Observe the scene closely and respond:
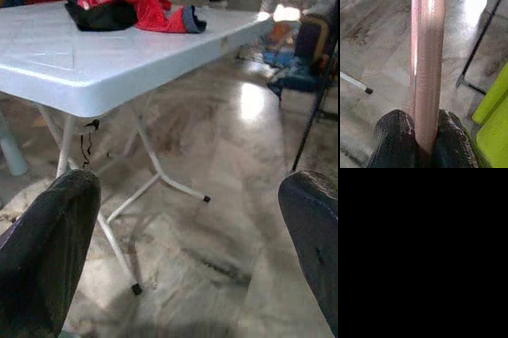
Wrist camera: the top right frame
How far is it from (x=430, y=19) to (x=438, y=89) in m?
0.019

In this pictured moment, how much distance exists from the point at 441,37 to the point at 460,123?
28mm

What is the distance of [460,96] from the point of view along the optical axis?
111.8cm

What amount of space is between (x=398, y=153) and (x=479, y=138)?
2.618 ft

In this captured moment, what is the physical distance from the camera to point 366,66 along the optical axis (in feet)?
3.798

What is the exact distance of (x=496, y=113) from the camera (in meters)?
0.757

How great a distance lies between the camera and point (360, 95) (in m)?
1.032

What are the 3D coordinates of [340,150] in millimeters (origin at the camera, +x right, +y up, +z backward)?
(-293, -234, -849)

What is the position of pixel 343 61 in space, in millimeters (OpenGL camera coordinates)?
(-375, 103, -1158)

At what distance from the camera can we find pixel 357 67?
3.758 ft

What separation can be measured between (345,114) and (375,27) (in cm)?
60.1

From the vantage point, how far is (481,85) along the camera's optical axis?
118.2 centimetres

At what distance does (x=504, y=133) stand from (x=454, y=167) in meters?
0.703

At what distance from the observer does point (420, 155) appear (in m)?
0.073

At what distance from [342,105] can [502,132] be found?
0.603 metres

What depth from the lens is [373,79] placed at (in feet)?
3.642

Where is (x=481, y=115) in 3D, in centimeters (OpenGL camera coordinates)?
(18.4, -10.5, -84.3)

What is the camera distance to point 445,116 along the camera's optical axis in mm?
82
